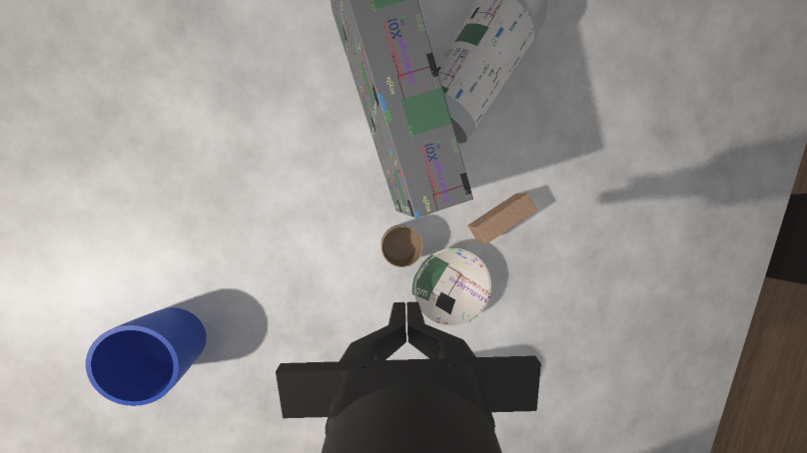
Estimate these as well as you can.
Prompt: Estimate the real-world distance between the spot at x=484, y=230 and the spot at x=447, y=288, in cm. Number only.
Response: 8

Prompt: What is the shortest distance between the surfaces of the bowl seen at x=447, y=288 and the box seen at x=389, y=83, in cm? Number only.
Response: 6

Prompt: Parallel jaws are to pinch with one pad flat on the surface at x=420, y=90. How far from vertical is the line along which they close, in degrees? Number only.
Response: 0

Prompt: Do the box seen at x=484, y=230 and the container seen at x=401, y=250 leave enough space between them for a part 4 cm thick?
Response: yes

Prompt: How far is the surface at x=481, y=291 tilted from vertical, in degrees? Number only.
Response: 45

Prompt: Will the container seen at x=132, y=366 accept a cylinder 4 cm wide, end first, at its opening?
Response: yes

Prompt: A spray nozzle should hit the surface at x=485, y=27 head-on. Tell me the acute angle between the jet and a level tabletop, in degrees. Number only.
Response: 65

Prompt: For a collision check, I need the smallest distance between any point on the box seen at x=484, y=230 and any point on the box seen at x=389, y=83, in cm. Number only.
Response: 5

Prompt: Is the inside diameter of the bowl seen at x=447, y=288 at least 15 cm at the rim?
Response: no

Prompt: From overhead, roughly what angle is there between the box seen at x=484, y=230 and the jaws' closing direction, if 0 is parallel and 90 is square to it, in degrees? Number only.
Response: 31

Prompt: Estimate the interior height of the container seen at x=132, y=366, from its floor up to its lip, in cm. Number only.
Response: 6

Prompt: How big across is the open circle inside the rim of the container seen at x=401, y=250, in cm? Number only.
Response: 4

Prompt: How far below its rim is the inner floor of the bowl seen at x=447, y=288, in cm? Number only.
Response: 2

